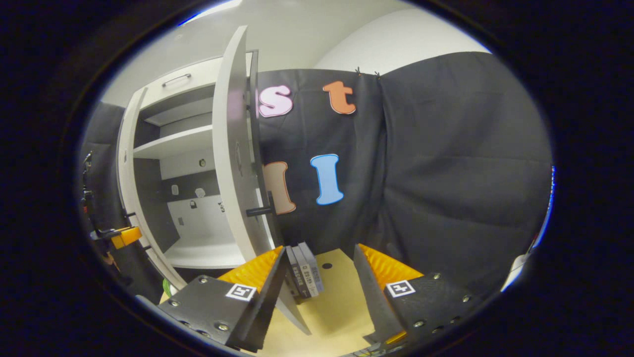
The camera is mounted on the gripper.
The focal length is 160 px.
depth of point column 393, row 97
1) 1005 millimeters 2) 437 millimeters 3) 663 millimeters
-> 1
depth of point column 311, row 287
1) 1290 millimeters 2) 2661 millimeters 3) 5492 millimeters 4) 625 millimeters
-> 4
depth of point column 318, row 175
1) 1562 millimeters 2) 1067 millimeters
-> 2
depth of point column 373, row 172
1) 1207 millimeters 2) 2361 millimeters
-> 1
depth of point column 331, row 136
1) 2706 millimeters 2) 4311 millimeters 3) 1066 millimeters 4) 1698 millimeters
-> 3
